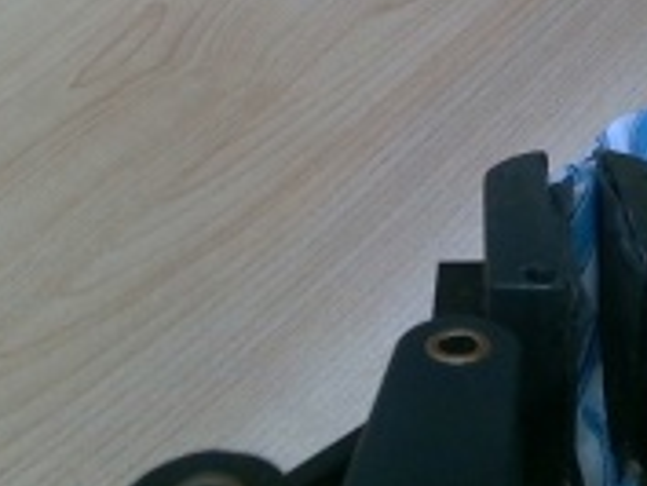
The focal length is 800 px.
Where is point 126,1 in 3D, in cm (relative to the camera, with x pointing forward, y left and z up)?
(25.2, 5.8, 7.4)

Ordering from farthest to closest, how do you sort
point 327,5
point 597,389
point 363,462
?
point 327,5 > point 597,389 > point 363,462

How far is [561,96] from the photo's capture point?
0.218m

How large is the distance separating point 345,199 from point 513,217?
5.14 inches

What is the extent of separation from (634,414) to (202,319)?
148 mm

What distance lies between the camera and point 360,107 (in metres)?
0.226

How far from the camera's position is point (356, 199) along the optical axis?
0.216 m

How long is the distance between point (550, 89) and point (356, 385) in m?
0.099

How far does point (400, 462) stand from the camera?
0.194 feet

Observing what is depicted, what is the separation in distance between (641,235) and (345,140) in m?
0.150

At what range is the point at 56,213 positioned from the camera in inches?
8.99

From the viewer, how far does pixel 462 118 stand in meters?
0.220

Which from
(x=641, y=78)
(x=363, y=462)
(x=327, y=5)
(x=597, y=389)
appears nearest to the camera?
(x=363, y=462)

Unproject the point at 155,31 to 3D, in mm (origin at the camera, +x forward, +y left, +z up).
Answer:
(246, 49, 63)

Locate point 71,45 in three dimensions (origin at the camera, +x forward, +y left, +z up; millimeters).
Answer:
(249, 72, 59)

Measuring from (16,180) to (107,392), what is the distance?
6.6 centimetres

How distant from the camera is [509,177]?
96 millimetres

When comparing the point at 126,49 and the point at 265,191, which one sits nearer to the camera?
the point at 265,191

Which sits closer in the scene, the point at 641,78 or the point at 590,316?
the point at 590,316

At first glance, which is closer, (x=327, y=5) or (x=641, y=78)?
(x=641, y=78)

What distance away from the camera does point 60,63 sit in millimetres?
246

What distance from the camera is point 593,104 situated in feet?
0.707
